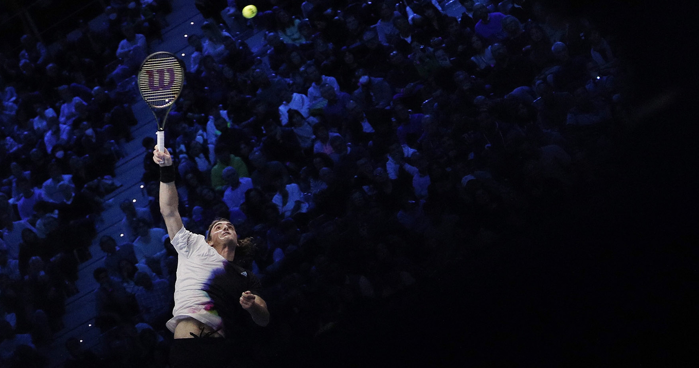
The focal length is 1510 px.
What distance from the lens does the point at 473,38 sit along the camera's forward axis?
15.5 meters

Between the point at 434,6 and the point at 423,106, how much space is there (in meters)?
1.59

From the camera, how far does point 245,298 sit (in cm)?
887

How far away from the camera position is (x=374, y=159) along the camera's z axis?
14804 mm

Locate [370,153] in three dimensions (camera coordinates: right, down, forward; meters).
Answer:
(0.20, -0.30, 14.87)

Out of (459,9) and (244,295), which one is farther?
(459,9)

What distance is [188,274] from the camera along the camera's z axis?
31.0 feet

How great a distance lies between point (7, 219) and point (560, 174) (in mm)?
7163

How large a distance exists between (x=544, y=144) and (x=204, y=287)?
5.19 metres

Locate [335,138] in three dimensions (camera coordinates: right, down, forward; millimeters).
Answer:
(-144, -455, 15000)

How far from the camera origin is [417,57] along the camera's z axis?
1576 cm

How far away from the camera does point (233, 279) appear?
380 inches

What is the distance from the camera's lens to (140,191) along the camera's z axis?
1668 cm

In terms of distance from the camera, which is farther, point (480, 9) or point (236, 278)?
point (480, 9)

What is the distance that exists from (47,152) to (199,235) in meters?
8.38

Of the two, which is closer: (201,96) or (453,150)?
(453,150)

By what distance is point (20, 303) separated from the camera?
15.6 m

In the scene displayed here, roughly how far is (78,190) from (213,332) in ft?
27.2

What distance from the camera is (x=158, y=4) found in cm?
1915

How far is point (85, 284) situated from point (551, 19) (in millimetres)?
5512

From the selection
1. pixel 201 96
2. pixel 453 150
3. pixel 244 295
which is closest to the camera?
pixel 244 295

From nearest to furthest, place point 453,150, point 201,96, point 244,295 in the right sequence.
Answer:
point 244,295
point 453,150
point 201,96

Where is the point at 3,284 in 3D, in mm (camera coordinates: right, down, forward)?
(-3644, 1057, 15970)
